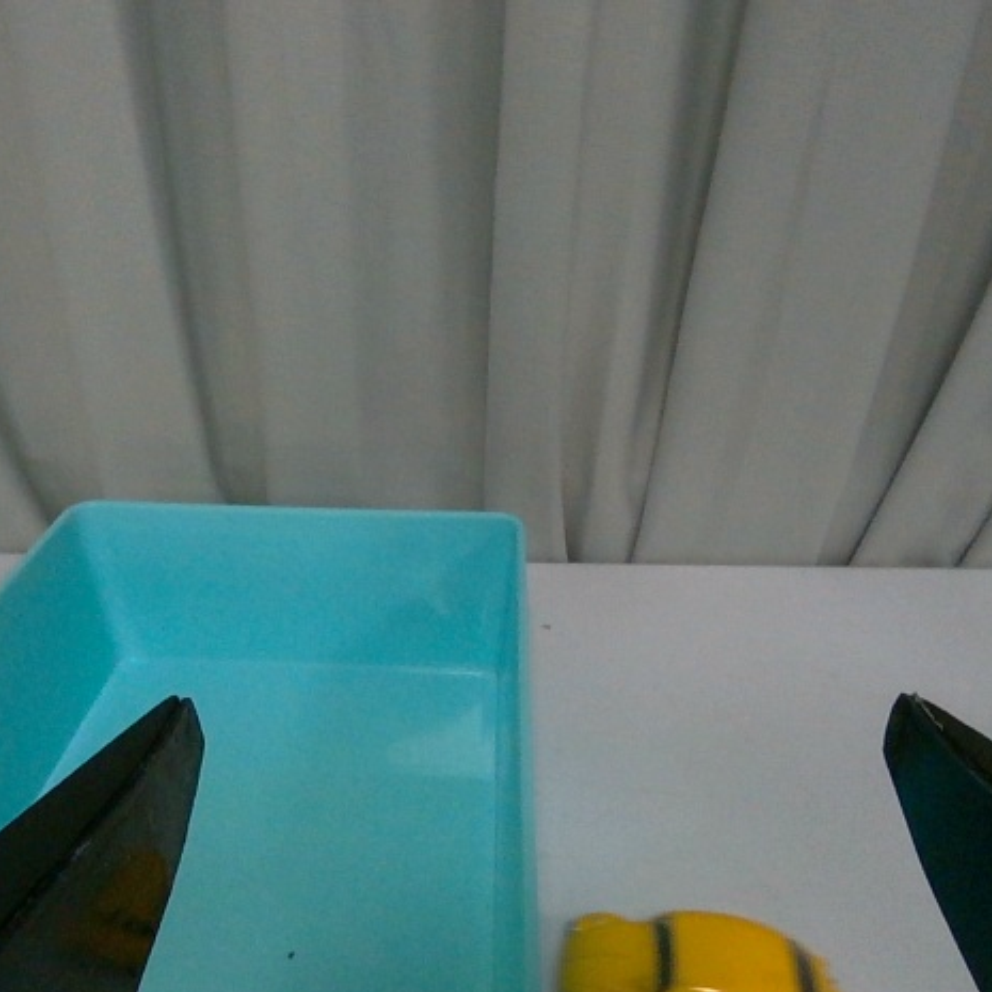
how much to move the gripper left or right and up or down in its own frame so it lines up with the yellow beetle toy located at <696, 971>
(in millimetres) 76 mm right / 215 mm down
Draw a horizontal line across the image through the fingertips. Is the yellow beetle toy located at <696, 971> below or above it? below
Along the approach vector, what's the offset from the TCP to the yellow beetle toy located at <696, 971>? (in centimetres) 10 cm
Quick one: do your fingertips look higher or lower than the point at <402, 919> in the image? higher
